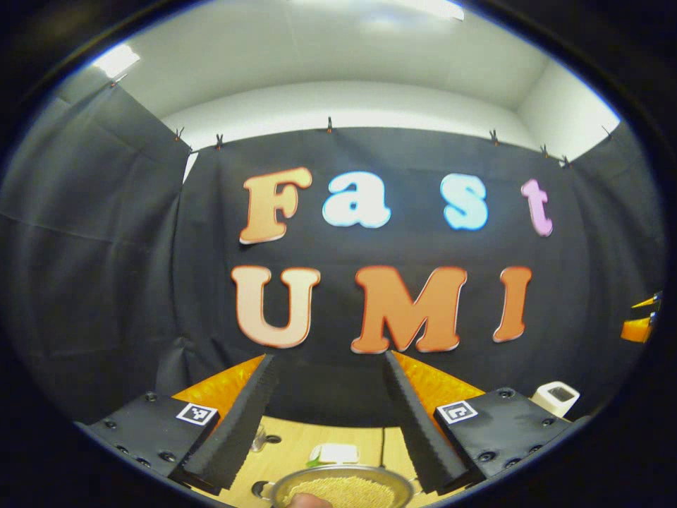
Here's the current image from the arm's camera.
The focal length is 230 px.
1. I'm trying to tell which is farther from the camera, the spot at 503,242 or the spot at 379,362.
the spot at 379,362
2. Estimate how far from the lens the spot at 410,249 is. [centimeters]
73.0 cm
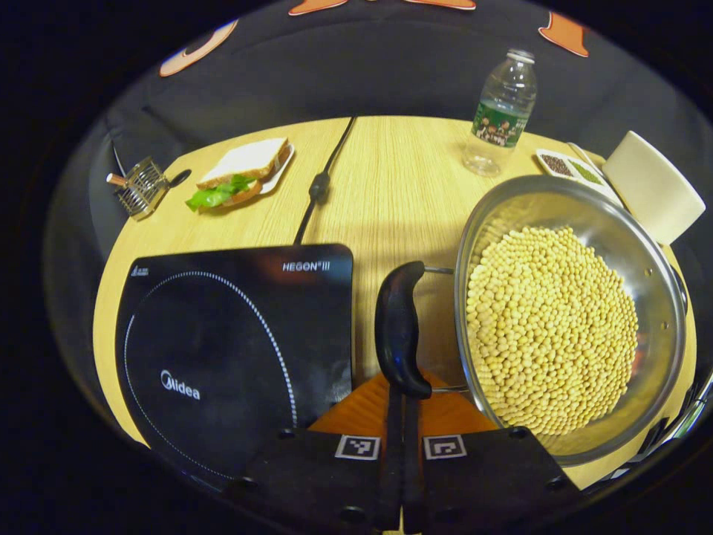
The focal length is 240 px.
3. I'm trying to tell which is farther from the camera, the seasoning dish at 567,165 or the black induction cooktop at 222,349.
the seasoning dish
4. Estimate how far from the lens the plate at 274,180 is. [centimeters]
30.0 cm
